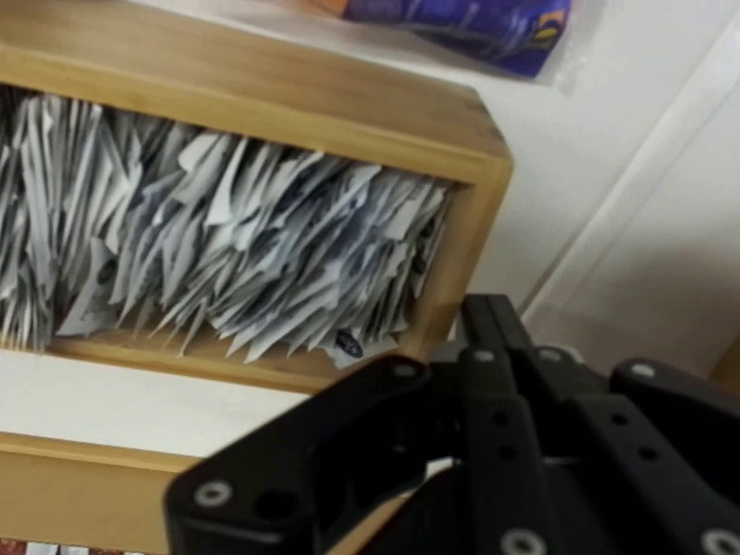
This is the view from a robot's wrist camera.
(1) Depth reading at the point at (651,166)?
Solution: 206mm
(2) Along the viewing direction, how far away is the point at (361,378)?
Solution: 119mm
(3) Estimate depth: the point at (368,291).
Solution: 160mm
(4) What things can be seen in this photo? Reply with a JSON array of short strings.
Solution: ["wooden box", "many thin white paper packets", "purple package", "black gripper", "white surface", "another wooden item at the lower left"]
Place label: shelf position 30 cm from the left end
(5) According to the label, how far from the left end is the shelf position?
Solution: The label gives the shelf position as 30 cm from the left end.
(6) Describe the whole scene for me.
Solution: A light wooden box packed with many thin white paper packets sits on a white surface, with a shiny purple package just beyond it. Another wooden item is partly visible at the lower left. A black gripper with metal fasteners reaches in from the bottom right.
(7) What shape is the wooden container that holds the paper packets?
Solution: It looks rectangular, with straight sides.
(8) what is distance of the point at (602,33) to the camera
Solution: 180mm
